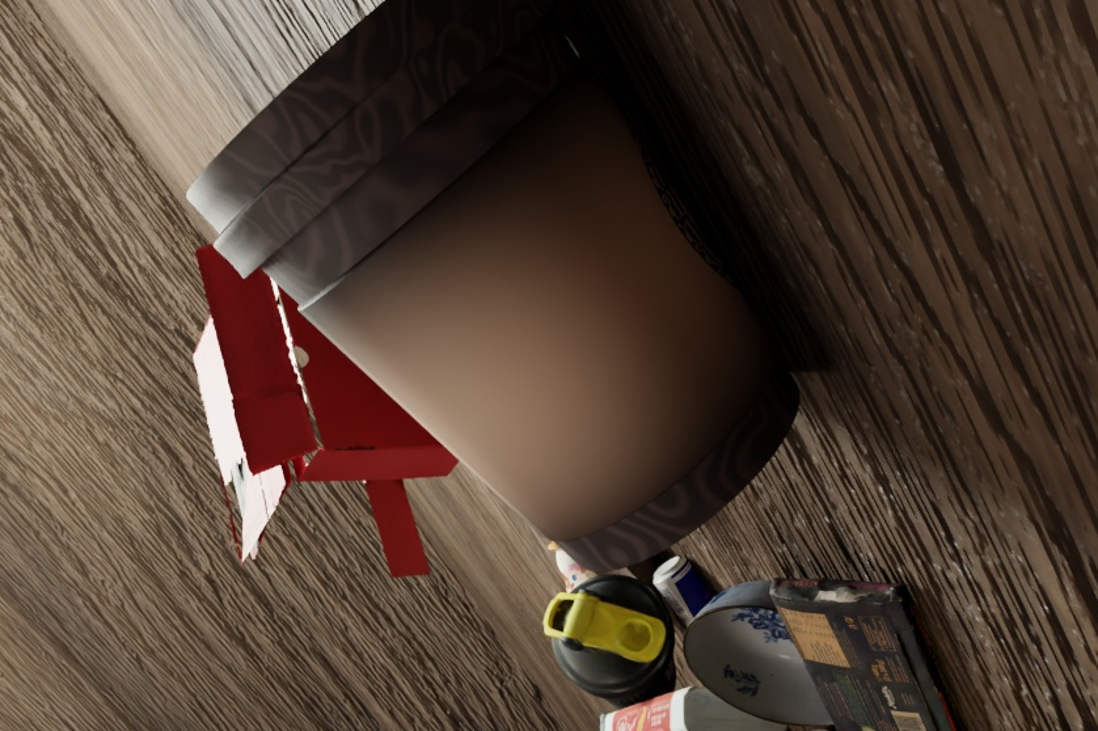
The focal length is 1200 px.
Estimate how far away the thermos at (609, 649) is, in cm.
99.7
